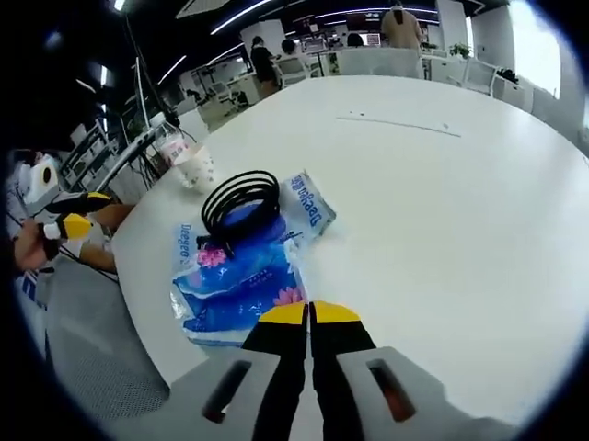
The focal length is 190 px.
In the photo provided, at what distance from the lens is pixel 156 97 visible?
0.432 meters

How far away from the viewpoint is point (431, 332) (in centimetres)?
11.3

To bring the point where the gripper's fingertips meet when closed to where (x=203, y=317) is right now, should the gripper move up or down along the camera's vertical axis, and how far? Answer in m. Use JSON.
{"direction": "down", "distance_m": 0.037}

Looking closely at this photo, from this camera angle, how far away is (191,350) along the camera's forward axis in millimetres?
145

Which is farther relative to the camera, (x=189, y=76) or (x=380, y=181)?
(x=189, y=76)

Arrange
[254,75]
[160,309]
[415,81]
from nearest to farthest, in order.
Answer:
[160,309], [415,81], [254,75]

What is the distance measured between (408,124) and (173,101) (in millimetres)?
5599

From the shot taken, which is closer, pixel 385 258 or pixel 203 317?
pixel 203 317

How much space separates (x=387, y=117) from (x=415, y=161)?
0.183 m

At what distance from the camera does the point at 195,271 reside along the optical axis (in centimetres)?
17.0

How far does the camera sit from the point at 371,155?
0.923ft

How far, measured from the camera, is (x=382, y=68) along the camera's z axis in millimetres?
1846

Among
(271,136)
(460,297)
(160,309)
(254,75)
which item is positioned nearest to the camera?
(460,297)

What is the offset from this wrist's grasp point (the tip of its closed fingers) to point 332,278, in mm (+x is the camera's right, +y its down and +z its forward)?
(16, 4, 45)

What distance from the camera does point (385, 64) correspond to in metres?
1.782

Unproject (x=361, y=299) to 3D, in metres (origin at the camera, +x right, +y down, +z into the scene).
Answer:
(0.051, 0.073, 0.153)

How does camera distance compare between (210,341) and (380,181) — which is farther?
(380,181)

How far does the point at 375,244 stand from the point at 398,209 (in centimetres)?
5.5

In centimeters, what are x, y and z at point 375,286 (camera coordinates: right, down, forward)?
(6.5, 6.3, 15.7)

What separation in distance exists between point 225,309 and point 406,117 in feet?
1.560

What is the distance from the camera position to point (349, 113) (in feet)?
1.364

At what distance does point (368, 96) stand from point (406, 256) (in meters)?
0.524

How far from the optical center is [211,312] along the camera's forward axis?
0.468ft

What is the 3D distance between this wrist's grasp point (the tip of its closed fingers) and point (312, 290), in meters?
0.044

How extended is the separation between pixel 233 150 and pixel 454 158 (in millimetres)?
459

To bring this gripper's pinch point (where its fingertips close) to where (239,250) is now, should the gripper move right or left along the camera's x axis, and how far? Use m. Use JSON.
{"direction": "left", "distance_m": 0.075}

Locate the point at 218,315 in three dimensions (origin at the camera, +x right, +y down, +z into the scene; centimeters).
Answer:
(-7.3, 8.7, 14.1)
